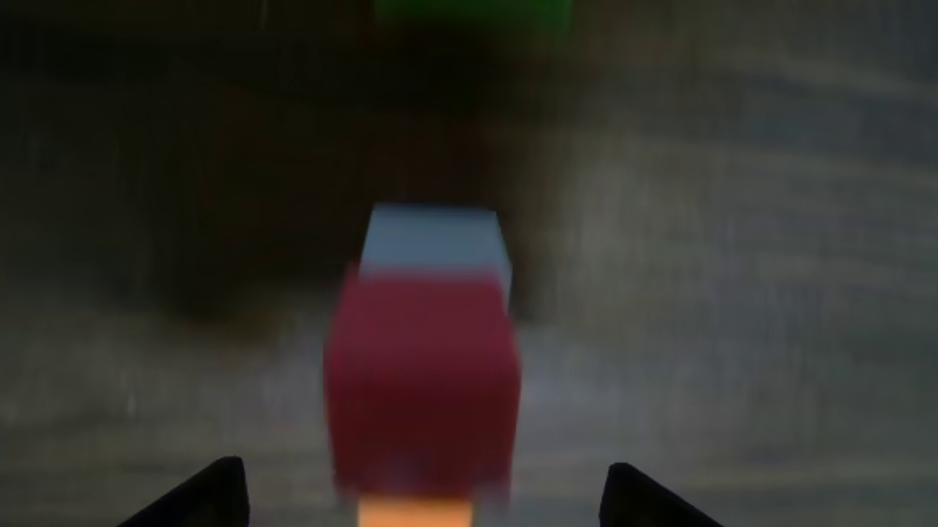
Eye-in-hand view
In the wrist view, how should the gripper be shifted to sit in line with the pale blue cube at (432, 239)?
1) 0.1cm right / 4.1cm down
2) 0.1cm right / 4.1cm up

2)

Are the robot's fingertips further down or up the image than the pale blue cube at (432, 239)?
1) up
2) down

2)

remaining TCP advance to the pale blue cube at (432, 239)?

2.0cm.

